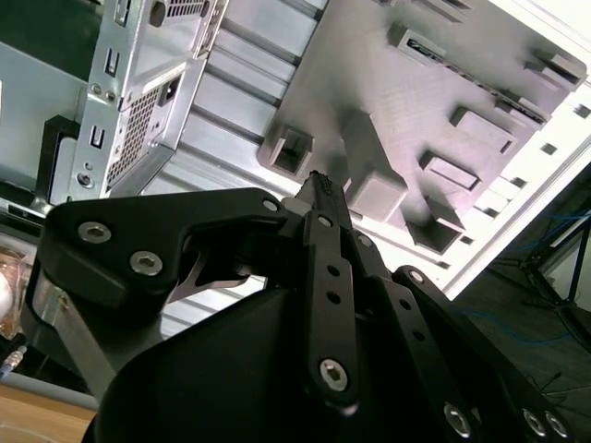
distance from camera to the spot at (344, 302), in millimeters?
86
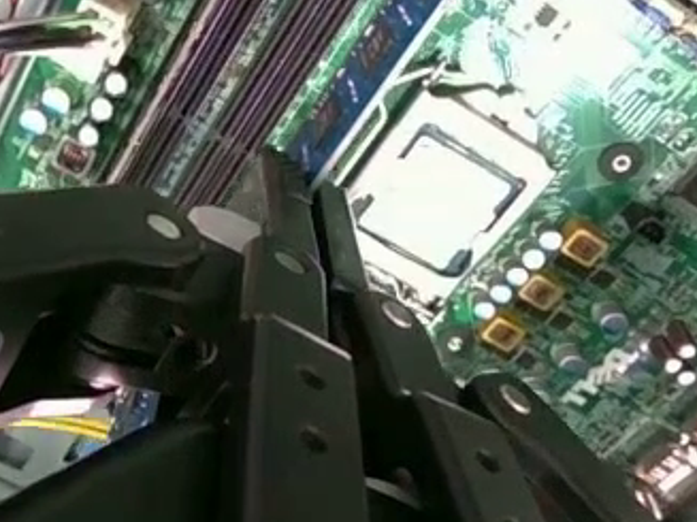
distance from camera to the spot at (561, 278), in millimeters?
269
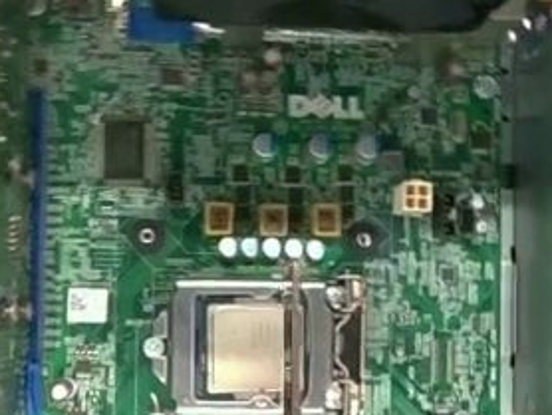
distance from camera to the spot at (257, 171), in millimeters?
275
